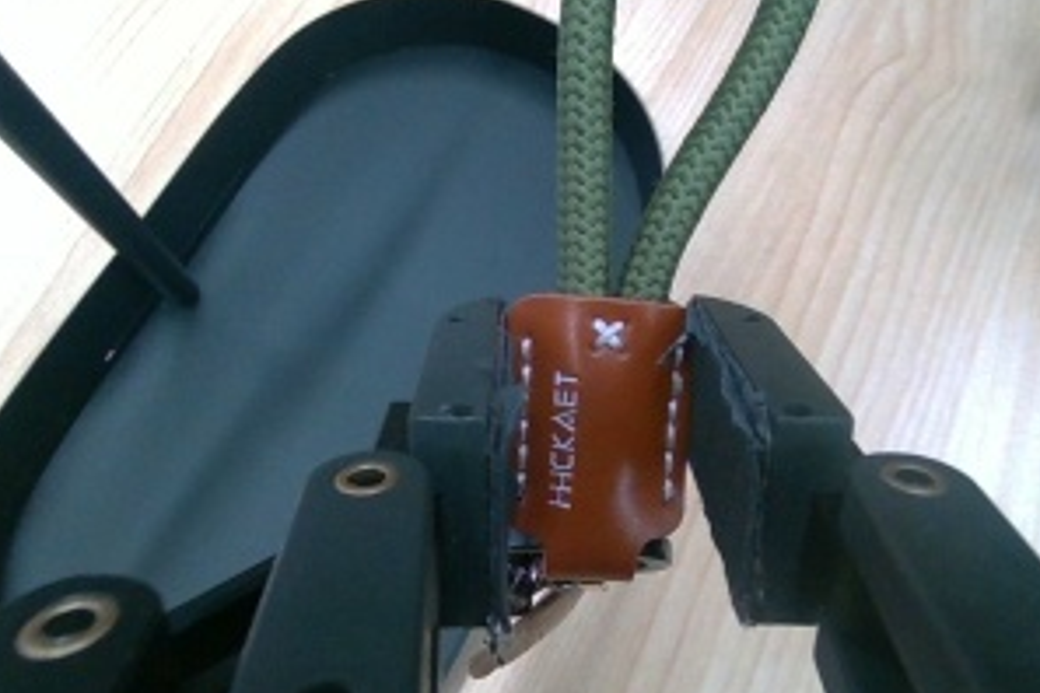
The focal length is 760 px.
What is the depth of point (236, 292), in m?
0.269
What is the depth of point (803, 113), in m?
0.309
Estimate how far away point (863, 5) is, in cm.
32.7
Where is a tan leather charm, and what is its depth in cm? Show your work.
Position in the image: (597, 348)
Opposite edges: (597, 299), (597, 579)
Size in the image = 579 − 299 = 280 px
Physical size ≈ 3.6 cm
Distance from the camera = focal length × physical size ÷ size in the image = 760 × 3.6 ÷ 280 = 9.8 cm
